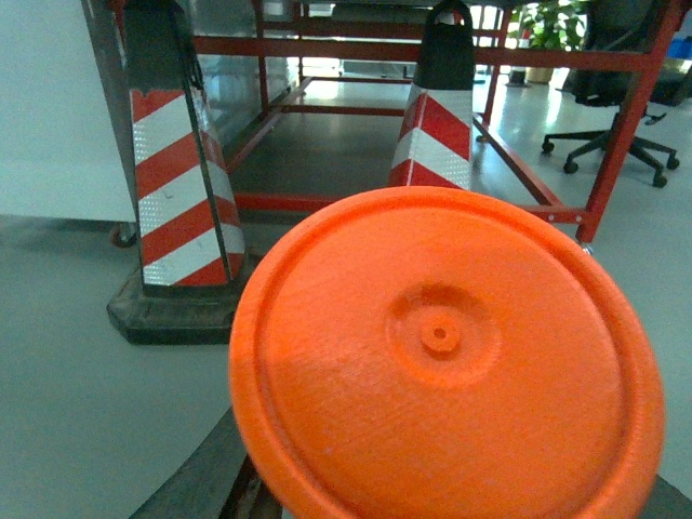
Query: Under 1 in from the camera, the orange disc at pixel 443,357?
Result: No
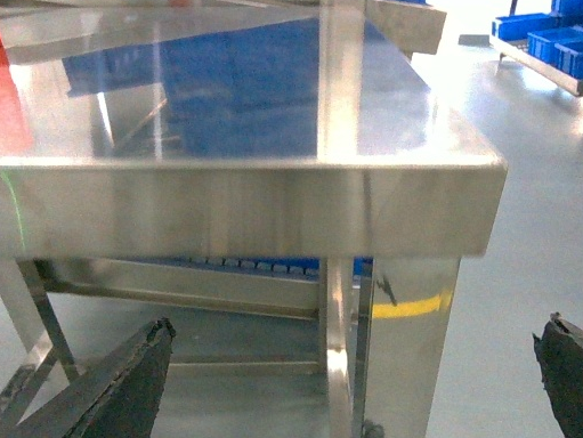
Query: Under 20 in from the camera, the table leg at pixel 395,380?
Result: Yes
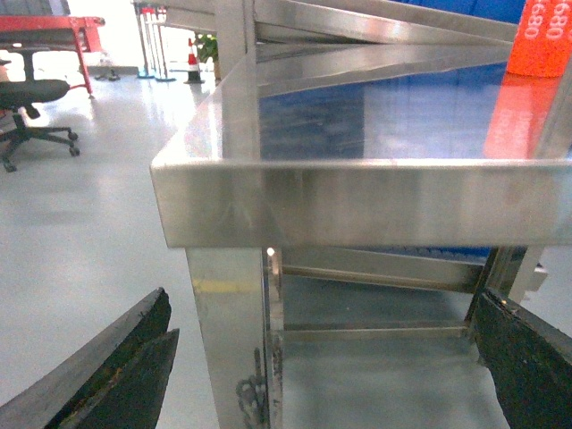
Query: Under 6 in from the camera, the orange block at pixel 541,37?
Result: No
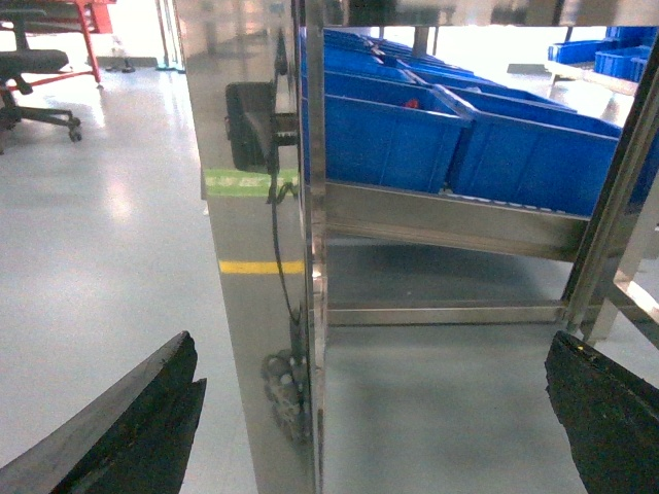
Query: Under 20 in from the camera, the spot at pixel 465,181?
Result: No
